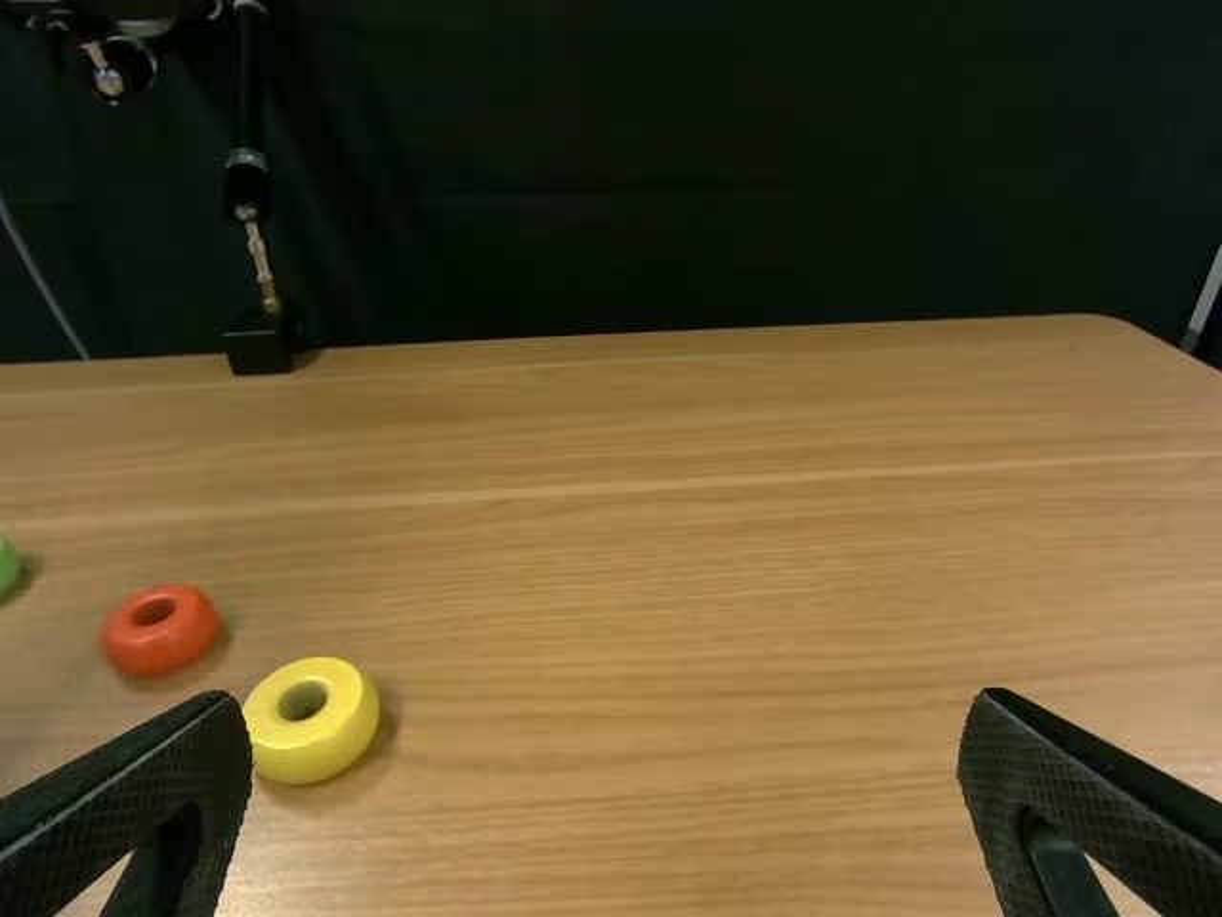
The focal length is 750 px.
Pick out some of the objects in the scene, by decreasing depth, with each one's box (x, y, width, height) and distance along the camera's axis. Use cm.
red ring: [101, 585, 119, 91], 30.4 cm
yellow ring: [242, 657, 138, 128], 26.1 cm

